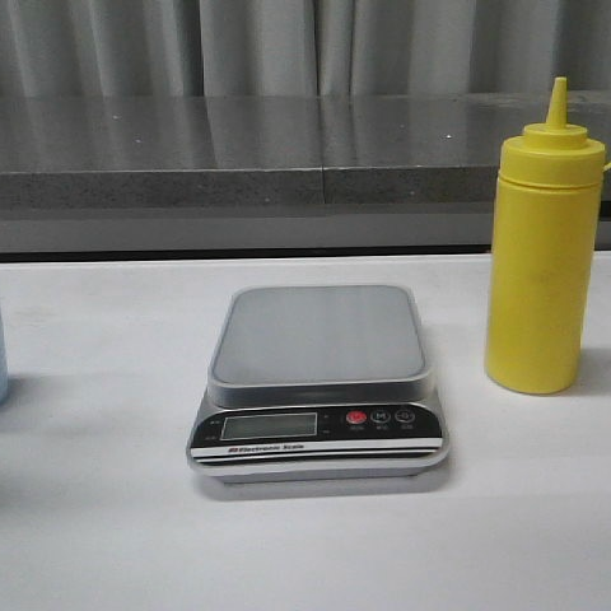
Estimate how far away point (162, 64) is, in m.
1.278
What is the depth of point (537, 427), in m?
0.391
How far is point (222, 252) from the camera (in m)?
0.670
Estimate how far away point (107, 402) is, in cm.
42.0
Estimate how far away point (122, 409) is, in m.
0.414
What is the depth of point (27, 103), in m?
1.291
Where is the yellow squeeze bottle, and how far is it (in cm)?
(551, 178), 36.8 cm
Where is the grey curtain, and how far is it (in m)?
(9, 49), 1.260 m
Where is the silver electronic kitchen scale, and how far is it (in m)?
(318, 400), 0.379 m
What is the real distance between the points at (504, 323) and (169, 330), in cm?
27.1
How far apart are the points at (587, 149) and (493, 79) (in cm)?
96.4
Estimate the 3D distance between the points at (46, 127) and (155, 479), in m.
1.111
